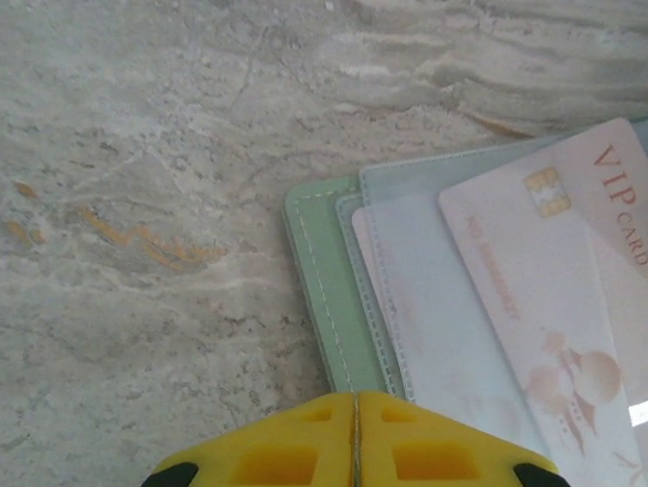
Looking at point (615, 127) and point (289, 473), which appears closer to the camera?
point (289, 473)

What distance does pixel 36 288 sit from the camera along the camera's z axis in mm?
103

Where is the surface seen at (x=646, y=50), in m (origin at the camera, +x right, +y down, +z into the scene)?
(0.104, -0.062, 0.144)

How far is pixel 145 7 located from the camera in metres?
0.120

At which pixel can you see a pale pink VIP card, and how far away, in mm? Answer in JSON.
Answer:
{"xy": [559, 312], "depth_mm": 112}

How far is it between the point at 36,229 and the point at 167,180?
0.097 ft

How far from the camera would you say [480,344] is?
0.110 m

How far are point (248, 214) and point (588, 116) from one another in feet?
0.342

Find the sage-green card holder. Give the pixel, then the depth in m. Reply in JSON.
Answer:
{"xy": [320, 287], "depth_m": 0.112}

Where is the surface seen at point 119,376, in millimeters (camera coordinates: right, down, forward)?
(-44, 28, 102)

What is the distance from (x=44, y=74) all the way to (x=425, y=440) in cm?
11.4

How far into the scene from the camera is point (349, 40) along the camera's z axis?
12.7 cm

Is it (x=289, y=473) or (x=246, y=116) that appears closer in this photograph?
(x=289, y=473)

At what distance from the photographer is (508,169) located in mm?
119

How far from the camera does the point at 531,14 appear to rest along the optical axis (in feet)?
0.457

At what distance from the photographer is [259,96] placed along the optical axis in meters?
0.120

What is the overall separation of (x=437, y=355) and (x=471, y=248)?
0.027 m

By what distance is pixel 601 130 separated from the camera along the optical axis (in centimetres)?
12.2

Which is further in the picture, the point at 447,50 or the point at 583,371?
the point at 447,50
